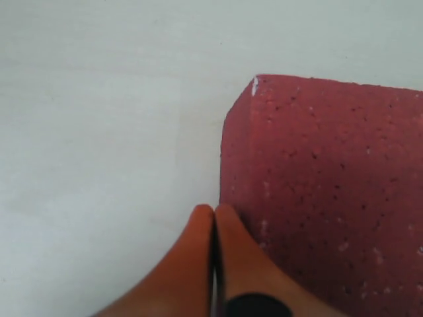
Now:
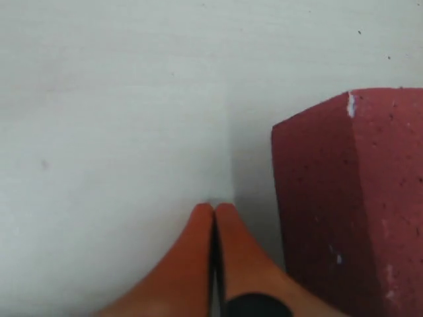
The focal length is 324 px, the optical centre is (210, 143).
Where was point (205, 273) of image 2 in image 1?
on the gripper
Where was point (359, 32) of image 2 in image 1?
out of view
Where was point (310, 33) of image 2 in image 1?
out of view
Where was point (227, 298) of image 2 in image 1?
on the gripper
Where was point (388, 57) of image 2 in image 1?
out of view
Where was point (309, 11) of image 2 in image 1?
out of view
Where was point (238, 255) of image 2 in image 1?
on the gripper
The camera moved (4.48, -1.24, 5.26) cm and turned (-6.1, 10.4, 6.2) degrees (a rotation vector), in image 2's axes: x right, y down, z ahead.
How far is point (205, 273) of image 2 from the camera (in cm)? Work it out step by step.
Match in image 1: it moves with the camera, so can't triangulate
Depth: about 7.4 cm
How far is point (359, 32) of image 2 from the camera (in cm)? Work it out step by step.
Match in image 1: out of view, so can't triangulate
Depth: about 17.7 cm
